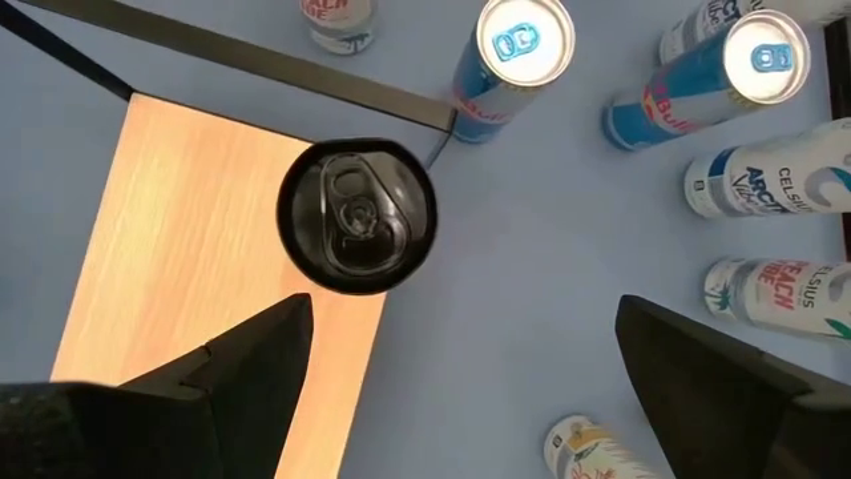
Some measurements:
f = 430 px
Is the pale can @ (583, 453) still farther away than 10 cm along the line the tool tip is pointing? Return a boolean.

true

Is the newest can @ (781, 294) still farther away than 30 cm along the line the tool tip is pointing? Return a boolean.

false

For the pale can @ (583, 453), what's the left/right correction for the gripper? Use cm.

10.1 cm right or so.

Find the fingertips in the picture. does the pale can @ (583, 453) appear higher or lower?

In the picture, the pale can @ (583, 453) appears lower than the fingertips.

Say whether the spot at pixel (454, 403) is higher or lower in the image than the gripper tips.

In the image, the spot at pixel (454, 403) appears lower than the gripper tips.

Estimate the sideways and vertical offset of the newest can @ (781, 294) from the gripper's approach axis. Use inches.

Move the gripper 9.3 in right and 3.4 in down.

